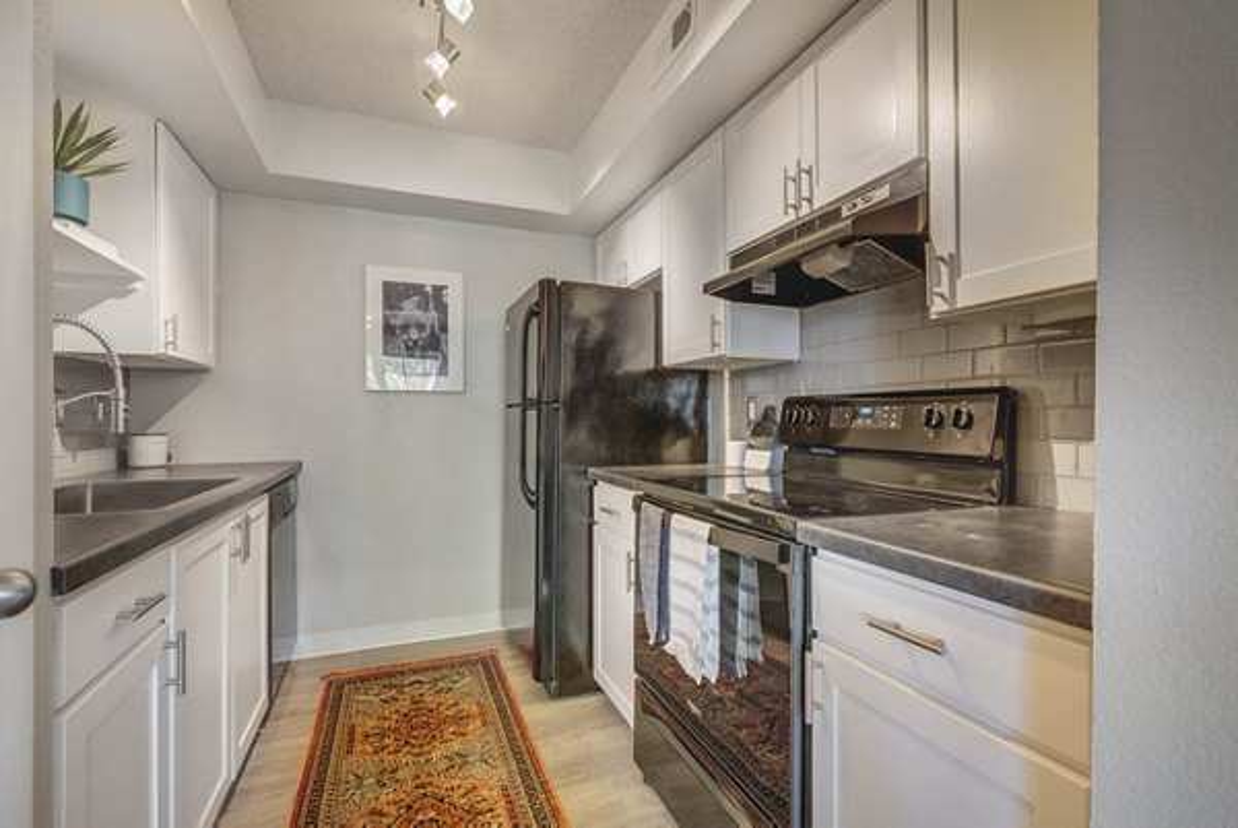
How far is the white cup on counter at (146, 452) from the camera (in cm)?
246.9
